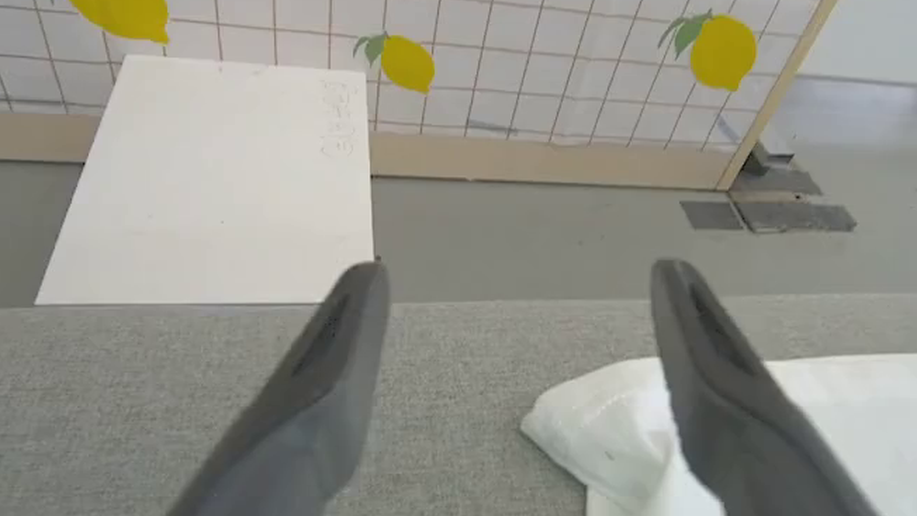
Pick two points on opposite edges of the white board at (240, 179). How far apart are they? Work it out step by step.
True size ≈ 22.2 cm
Opposite edges: (79, 179), (370, 179)
Size in the image = 370 - 79 = 291 px
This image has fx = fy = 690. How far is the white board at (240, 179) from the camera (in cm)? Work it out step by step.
Distance = focal length * true size / size in the image = 690 * 22.2 / 291 = 52.6 cm
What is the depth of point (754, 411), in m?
0.085
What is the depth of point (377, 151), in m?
0.763
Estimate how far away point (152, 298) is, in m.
0.469
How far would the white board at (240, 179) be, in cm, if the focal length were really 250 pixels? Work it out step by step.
Distance = focal length * true size / size in the image = 250 * 22.2 / 291 = 19.1 cm
